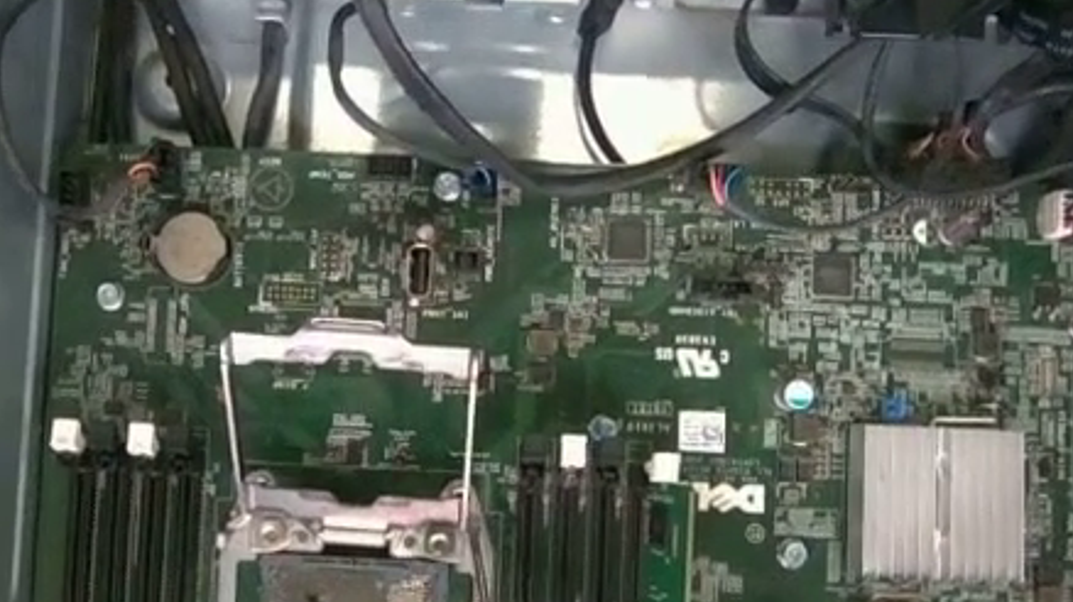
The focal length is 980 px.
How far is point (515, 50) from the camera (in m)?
0.29
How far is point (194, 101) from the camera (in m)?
0.29
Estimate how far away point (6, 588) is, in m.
0.26
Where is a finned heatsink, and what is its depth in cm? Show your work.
Pixel: (937, 505)
Endpoints: (851, 504), (1022, 504)
Size in the image = 1022 - 851 = 171 px
Physical size: about 4.5 cm
Distance from the camera = focal length * physical size / size in the image = 980 * 4.5 / 171 = 25.8 cm
